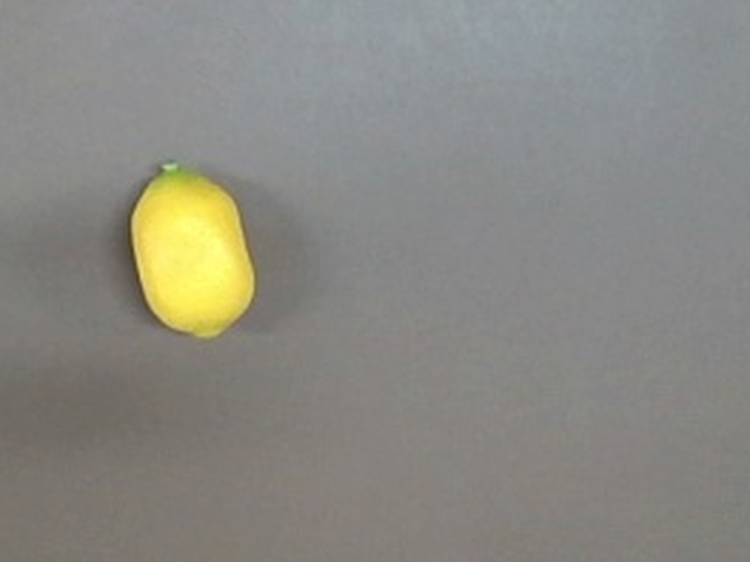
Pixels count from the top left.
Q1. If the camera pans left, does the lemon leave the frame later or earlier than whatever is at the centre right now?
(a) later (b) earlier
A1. a

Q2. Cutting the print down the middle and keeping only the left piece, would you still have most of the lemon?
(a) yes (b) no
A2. a

